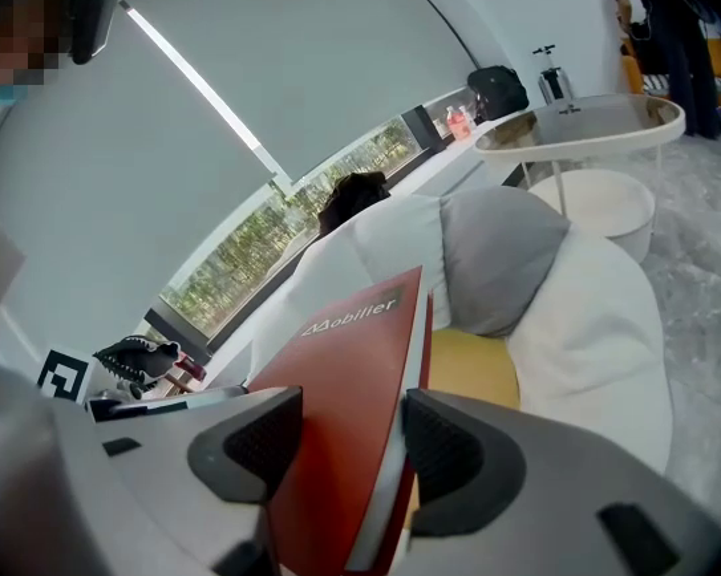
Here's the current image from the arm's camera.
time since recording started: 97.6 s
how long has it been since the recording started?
97.6 s
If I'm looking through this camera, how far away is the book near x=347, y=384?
~10.6 centimetres
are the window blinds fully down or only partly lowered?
partly lowered
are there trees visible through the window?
yes, you can see trees outside below the blinds.
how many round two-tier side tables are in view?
just one
